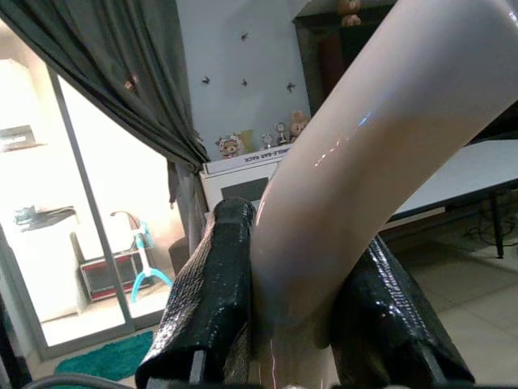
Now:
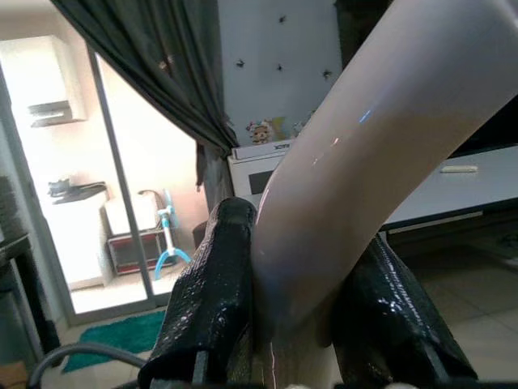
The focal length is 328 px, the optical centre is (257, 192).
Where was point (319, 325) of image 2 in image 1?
on the gripper
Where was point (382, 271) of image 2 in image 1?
on the gripper
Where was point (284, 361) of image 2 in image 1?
on the gripper
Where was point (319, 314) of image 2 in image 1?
on the gripper
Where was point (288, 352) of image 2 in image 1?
on the gripper
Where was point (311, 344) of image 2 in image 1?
on the gripper
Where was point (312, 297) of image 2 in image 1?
on the gripper
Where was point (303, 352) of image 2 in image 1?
on the gripper
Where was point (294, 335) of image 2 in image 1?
on the gripper
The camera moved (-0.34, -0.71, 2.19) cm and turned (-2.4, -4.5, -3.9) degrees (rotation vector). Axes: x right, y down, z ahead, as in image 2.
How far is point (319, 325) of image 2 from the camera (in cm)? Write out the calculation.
Same point in image 1: it moves with the camera, so can't triangulate
Estimated depth ~ 6.7 cm
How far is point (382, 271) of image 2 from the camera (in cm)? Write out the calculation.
Same point in image 1: it moves with the camera, so can't triangulate
Estimated depth ~ 6.0 cm
